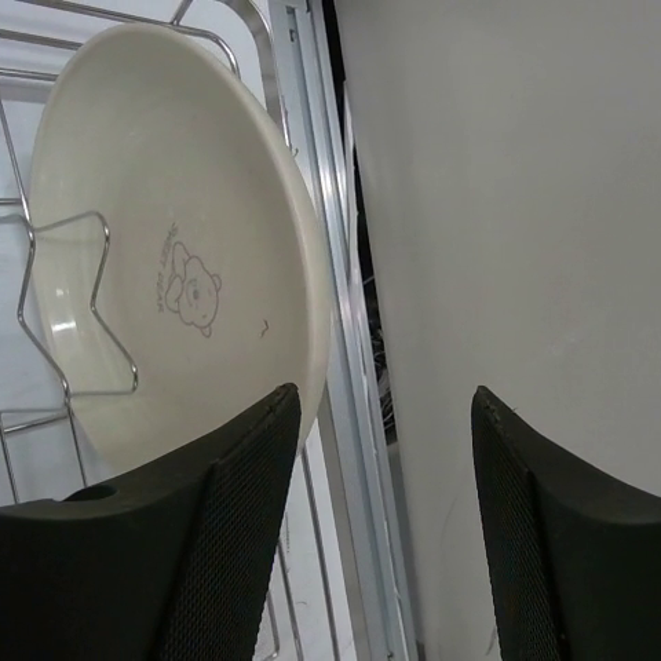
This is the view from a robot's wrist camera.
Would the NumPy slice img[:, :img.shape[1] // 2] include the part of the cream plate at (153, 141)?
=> yes
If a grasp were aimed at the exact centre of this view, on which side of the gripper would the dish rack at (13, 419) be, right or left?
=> left
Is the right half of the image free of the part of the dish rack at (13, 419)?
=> yes
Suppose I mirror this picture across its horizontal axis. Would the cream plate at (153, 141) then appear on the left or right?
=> left
